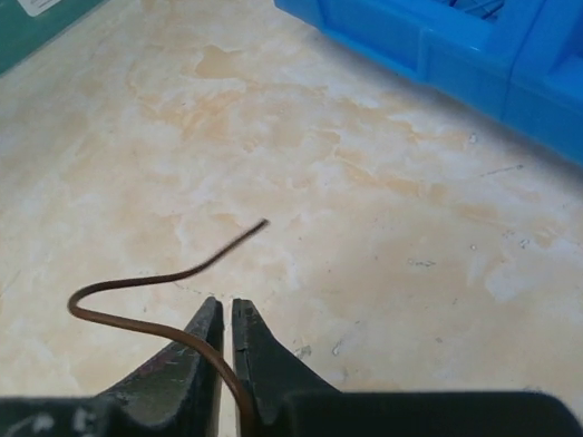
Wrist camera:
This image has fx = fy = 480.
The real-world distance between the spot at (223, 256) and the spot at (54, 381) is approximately 105 mm.
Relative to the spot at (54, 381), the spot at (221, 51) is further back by 96 mm.
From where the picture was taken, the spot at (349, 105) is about 268 mm away.
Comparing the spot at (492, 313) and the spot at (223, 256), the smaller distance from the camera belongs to the spot at (492, 313).
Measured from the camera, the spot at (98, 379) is 220 mm away.
